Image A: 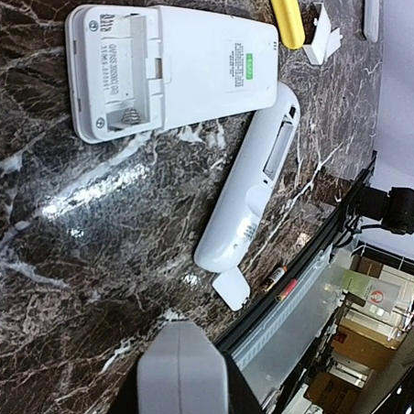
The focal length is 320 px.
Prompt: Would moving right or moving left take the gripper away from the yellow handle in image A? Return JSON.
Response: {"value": "left"}

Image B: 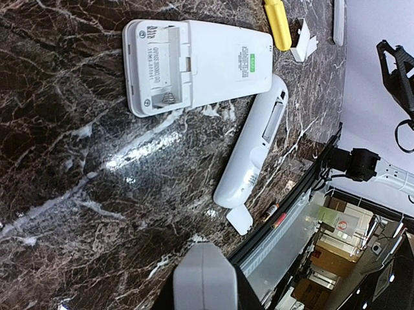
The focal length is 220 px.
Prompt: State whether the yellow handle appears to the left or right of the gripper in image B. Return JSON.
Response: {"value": "right"}

